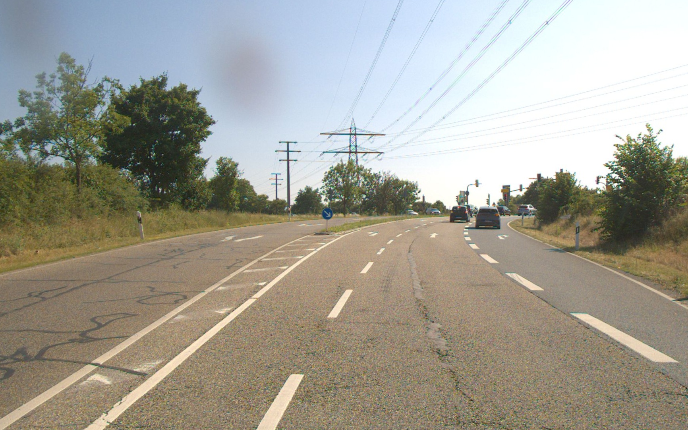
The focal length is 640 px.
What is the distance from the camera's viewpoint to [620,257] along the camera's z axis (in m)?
21.0

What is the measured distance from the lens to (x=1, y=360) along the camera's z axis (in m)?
6.39

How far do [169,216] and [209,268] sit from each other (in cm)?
2493

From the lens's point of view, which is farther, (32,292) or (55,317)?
(32,292)

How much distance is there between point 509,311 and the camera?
945 cm

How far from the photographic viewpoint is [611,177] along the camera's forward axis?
27120mm

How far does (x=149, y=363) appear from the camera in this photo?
6297mm

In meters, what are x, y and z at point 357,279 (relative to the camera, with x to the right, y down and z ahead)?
(0.29, 1.28, 13.37)

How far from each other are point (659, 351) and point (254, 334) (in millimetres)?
4548

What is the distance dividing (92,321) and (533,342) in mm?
5612

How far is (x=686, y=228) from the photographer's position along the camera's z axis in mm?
21985

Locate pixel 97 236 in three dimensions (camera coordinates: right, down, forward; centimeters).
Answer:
(-981, 82, 2583)

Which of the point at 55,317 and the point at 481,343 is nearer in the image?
the point at 481,343

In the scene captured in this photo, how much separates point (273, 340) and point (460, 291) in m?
5.32

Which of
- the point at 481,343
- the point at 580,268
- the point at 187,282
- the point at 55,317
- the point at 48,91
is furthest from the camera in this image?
the point at 48,91

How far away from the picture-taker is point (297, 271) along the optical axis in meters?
15.0

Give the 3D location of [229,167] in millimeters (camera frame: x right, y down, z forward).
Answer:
(-9289, -3702, 52271)

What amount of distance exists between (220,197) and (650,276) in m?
41.2

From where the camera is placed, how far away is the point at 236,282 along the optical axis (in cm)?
1272

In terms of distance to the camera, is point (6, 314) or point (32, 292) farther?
point (32, 292)

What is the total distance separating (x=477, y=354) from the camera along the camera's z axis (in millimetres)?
6709

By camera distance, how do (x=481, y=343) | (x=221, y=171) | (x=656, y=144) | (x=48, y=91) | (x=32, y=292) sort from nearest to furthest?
(x=481, y=343) < (x=32, y=292) < (x=656, y=144) < (x=48, y=91) < (x=221, y=171)

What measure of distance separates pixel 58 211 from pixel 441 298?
19.3 meters
